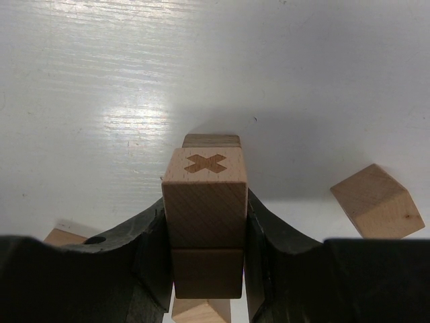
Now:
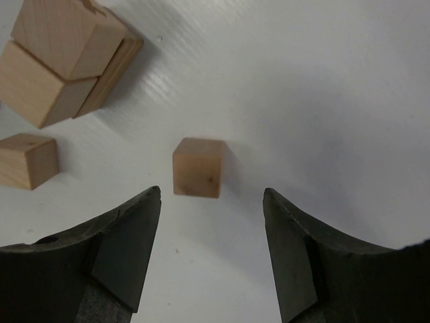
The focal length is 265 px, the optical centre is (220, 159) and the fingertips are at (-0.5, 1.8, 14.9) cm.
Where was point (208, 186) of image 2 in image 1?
[409, 222]
